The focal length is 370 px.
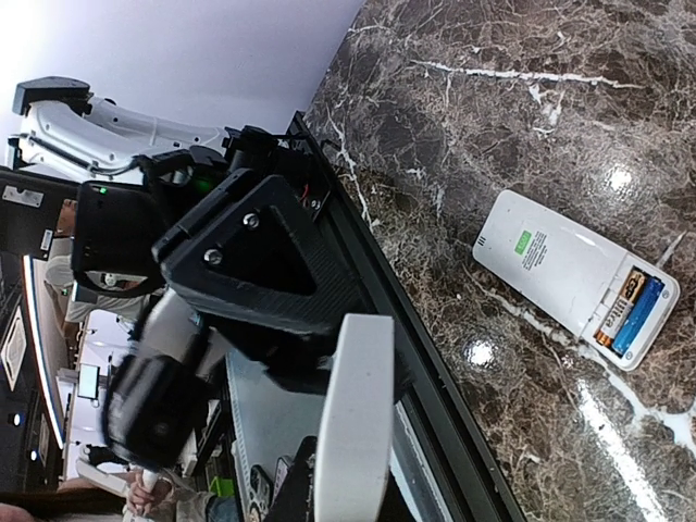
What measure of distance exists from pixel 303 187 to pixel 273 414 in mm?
340

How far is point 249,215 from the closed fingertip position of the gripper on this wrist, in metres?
0.096

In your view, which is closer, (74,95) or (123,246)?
(123,246)

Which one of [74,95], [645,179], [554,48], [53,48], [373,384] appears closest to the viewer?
[373,384]

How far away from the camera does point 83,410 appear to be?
2.665 metres

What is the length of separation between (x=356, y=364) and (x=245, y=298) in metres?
0.066

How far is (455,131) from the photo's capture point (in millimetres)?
310

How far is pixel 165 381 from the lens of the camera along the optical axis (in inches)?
6.12

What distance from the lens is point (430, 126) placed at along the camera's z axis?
1.116 feet

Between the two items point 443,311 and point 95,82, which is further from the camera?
point 95,82

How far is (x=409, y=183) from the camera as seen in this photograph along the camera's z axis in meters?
0.354

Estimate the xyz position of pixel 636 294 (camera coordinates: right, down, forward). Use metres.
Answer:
(0.154, 0.016, 0.148)

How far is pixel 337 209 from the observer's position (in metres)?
0.472

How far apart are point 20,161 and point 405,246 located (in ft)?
1.371

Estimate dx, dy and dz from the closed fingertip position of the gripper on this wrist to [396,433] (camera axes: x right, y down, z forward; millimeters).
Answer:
(50, 95, 201)

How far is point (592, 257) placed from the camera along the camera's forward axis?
0.563ft

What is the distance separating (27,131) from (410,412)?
1.499 feet

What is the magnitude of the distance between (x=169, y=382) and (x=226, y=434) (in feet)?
2.148

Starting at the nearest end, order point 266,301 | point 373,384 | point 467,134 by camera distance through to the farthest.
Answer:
point 373,384 → point 266,301 → point 467,134

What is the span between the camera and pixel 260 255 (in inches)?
5.76

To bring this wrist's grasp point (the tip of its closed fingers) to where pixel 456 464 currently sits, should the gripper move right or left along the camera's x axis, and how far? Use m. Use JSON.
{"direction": "right", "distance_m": 0.027}

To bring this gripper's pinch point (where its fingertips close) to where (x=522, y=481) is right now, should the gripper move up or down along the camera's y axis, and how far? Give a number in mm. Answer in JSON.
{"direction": "down", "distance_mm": 87}

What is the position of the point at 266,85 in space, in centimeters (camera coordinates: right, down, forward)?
(-13.1, -32.8, 63.2)

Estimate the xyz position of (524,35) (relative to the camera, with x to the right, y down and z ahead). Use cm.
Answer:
(15.7, -19.0, 24.6)

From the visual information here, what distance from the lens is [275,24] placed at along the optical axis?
560 mm

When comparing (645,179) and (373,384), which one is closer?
(373,384)

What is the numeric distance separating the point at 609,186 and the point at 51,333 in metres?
5.680
